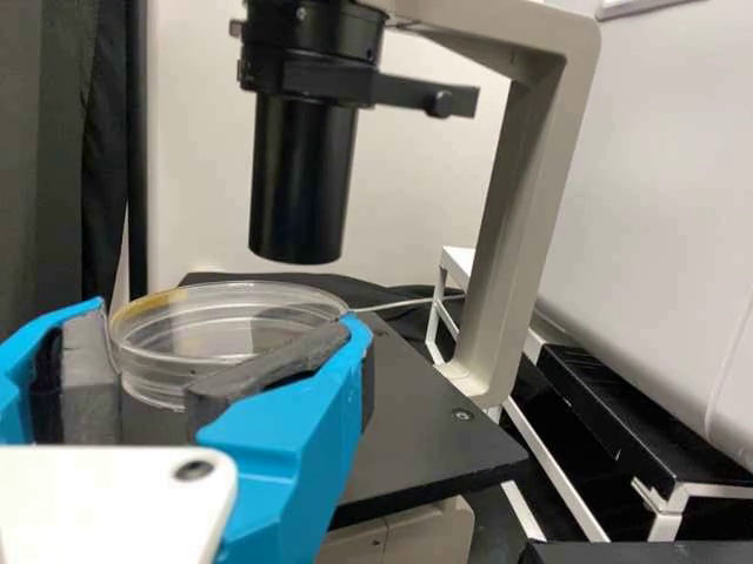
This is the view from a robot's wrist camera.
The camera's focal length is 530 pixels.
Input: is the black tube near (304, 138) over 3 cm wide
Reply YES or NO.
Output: YES.
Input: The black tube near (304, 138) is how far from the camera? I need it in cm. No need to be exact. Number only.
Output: 22
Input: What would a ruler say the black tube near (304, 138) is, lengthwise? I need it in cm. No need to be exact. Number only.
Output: 7
